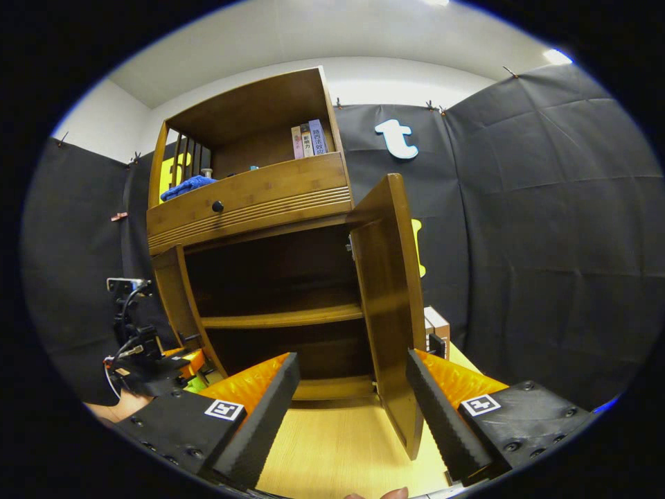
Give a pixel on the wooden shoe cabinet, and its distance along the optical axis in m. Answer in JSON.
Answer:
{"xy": [253, 201], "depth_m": 0.447}

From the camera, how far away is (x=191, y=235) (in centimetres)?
45.6

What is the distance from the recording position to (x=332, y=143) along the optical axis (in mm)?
691

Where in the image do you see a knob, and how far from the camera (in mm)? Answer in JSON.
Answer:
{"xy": [217, 206], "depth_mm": 433}

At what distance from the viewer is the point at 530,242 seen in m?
0.64

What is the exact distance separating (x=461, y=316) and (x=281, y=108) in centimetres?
140.8

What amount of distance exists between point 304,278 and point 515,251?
2.987 ft

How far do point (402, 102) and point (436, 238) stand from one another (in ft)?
3.20

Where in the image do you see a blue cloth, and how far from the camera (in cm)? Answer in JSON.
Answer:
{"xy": [187, 186], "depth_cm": 49.3}

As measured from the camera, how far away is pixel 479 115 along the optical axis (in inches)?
29.40

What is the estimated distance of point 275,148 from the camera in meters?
0.83

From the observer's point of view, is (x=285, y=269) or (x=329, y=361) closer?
(x=329, y=361)

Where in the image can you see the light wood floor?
(332, 450)

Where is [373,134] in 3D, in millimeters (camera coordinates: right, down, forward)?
(200, -681, 998)

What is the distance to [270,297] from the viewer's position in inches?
29.36

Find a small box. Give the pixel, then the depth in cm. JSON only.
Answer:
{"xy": [436, 326], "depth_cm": 48.0}

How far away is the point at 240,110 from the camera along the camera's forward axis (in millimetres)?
617

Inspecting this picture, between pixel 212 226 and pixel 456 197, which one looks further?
pixel 456 197

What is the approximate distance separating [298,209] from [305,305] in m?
0.30

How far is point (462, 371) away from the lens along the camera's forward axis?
89 millimetres

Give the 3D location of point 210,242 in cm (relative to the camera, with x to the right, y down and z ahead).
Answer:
(-28.8, -1.9, 46.4)

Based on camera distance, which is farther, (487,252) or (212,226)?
(487,252)
